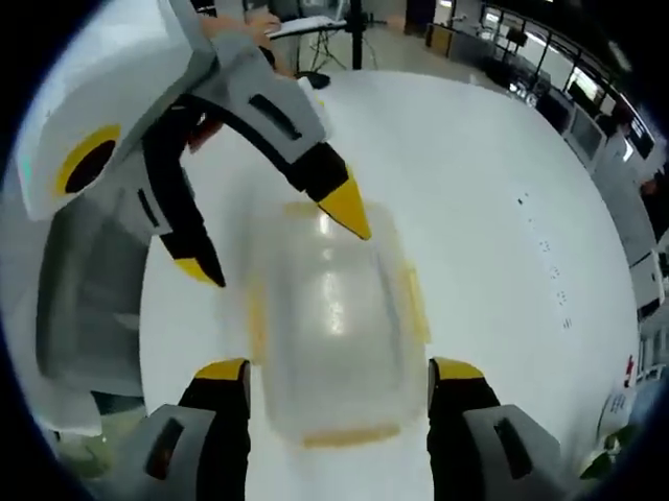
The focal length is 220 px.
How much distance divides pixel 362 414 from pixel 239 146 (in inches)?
16.35

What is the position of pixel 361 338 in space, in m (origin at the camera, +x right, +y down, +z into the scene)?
(0.021, 0.078, 0.201)

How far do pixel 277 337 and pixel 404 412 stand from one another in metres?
0.15

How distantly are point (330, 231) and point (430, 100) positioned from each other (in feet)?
1.37

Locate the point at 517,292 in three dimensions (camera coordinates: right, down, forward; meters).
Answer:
(0.226, 0.045, 0.209)

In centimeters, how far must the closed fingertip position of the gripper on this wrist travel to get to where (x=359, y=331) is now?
7.8

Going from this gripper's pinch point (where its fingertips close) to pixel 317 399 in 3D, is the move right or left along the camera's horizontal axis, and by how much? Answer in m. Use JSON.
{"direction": "left", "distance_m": 0.031}

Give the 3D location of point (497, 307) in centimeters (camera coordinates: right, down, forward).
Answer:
(18.4, 5.9, 20.4)

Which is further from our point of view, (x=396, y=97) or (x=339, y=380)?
(x=396, y=97)

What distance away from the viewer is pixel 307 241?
242 mm

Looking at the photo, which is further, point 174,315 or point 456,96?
point 456,96

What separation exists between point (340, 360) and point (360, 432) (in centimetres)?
7.9

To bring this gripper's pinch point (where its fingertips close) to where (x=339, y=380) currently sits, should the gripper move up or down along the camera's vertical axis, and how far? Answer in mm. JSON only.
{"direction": "down", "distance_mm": 61}

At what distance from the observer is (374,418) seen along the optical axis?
168 millimetres

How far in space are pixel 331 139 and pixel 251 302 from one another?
0.26m

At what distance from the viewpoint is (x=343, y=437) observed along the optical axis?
0.16 m

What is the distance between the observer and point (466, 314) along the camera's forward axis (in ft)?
0.67

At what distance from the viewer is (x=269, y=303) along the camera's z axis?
0.22 meters

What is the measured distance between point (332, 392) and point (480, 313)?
17.6 cm

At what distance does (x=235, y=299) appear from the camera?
8.56 inches

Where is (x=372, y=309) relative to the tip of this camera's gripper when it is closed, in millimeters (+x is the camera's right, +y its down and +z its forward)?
(22, -4, 84)

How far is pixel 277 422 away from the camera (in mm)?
167

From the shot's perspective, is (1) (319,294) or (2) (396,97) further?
(2) (396,97)

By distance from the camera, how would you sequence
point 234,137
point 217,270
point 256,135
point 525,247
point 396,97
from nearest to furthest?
1. point 256,135
2. point 217,270
3. point 525,247
4. point 234,137
5. point 396,97

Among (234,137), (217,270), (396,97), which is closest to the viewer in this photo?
(217,270)

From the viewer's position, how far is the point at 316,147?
8.4 centimetres

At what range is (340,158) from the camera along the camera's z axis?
90 mm
